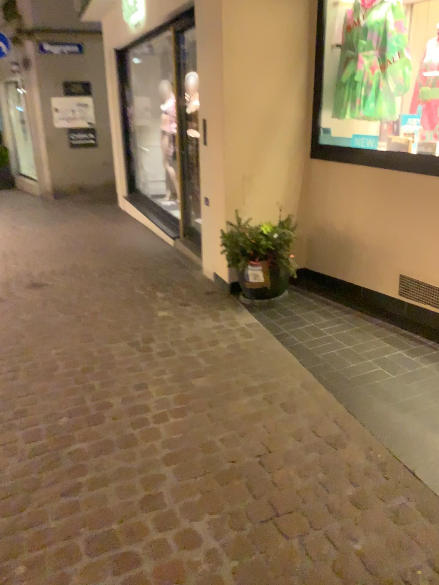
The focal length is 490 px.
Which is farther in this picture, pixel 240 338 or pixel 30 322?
pixel 30 322

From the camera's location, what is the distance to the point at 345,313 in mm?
3338

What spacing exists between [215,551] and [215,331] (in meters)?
1.77

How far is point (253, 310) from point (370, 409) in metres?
1.43

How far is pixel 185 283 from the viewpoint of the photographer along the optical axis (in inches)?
169

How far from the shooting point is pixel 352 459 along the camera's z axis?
1930 millimetres

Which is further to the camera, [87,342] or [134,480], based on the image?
[87,342]

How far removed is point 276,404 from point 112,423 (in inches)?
31.0

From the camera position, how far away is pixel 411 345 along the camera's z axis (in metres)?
2.78

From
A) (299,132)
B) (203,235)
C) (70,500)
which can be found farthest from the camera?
(203,235)

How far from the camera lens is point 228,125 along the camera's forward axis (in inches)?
140

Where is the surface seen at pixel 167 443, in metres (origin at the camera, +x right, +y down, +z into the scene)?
(-0.22, 0.68, 2.12)

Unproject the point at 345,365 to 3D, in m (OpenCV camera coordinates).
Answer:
(0.69, 0.43, 2.66)

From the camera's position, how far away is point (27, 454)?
2.10 meters

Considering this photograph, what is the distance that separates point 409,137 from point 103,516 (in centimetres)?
284

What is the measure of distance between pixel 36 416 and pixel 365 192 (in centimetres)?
244

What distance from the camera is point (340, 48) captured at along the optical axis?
3.47 meters

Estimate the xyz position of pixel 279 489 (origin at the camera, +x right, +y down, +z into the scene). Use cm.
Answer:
(22, 75, 180)

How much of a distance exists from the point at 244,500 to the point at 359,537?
408 millimetres

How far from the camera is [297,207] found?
395 cm

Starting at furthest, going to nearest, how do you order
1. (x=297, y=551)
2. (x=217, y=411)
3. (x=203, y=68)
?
(x=203, y=68) > (x=217, y=411) > (x=297, y=551)

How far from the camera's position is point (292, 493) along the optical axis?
177cm
